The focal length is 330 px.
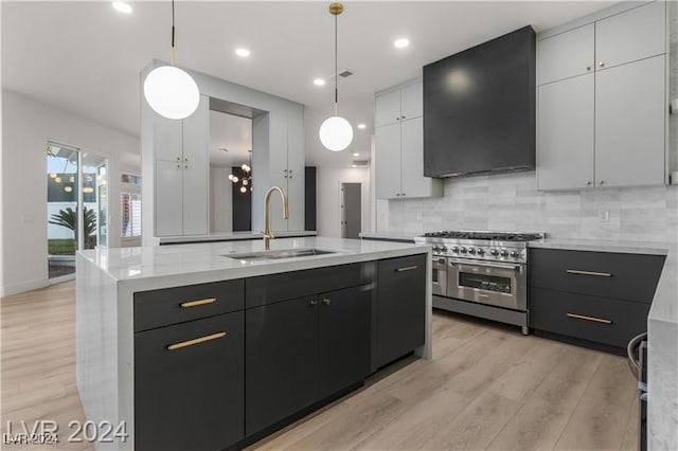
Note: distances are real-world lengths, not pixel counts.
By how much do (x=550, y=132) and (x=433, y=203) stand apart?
1.54m

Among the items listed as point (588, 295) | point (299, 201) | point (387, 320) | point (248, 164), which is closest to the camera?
point (387, 320)

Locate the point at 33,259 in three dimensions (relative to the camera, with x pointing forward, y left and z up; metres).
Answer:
(5.00, 4.56, -0.51)

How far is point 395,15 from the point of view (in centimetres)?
285

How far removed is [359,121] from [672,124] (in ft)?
14.1

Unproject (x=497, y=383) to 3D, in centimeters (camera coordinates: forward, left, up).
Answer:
(217, -103, -103)

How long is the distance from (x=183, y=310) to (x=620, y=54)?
362cm

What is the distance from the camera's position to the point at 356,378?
2012 mm

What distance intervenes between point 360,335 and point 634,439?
4.61 ft

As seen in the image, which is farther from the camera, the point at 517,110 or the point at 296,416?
the point at 517,110

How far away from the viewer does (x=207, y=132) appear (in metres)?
4.05

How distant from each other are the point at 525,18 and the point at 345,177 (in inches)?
321

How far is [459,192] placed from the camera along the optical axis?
13.2 feet

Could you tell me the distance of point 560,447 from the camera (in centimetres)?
157

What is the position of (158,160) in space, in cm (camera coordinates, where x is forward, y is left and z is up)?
(365, 197, 71)

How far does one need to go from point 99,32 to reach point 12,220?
3352 mm

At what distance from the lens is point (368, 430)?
5.56 ft

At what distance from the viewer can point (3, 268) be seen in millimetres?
4566

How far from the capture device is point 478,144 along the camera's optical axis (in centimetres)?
337

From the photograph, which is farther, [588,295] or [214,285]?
[588,295]

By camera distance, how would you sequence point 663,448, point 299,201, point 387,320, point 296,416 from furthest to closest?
1. point 299,201
2. point 387,320
3. point 296,416
4. point 663,448

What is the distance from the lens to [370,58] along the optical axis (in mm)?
3633

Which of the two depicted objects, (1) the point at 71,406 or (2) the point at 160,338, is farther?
(1) the point at 71,406
